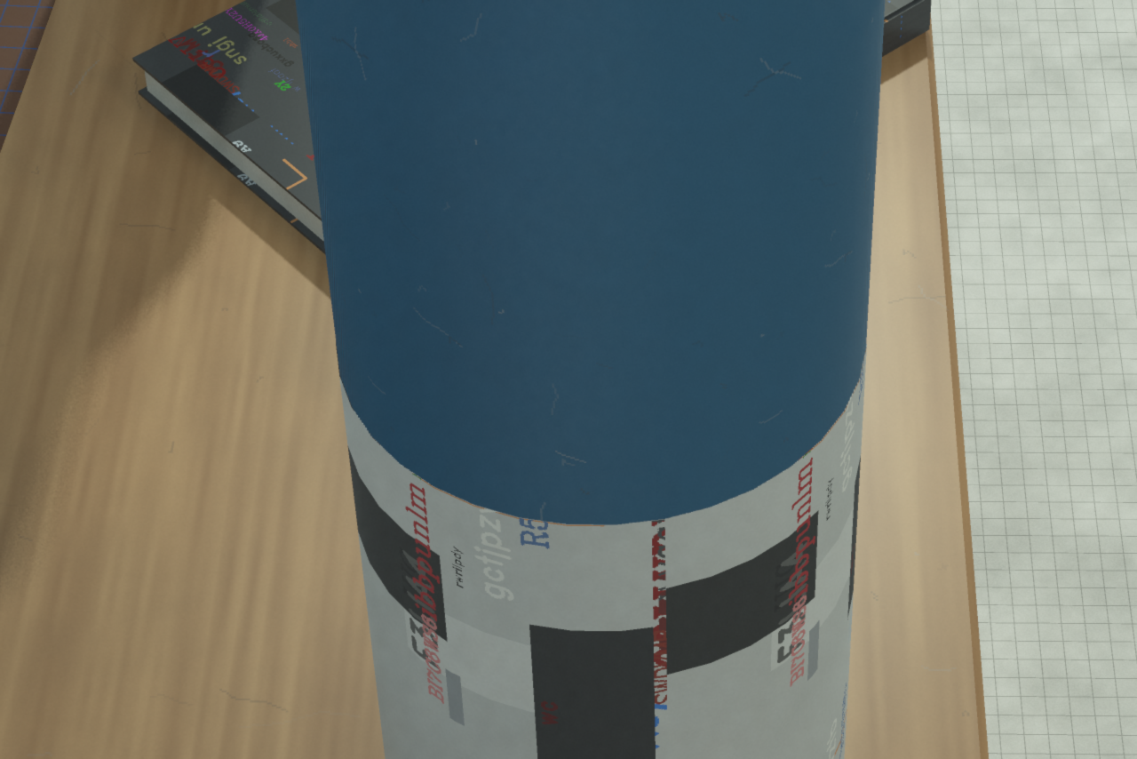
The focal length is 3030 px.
[request] The spot at x=628, y=752 — depth in centimeters? Round it.
[reply] Roughly 51 cm.
[request] Distance from the spot at x=1094, y=367 to the spot at x=530, y=530 in centimeters? Round it.
[reply] It's about 149 cm.
[request] Nearer to camera: the spot at x=1094, y=367, or the spot at x=367, y=675?
[reply] The nearer one is the spot at x=367, y=675.
[request] Tell me the distance from the viewpoint to the spot at x=448, y=740. Use centimeters. Round it.
[reply] Close to 53 cm.
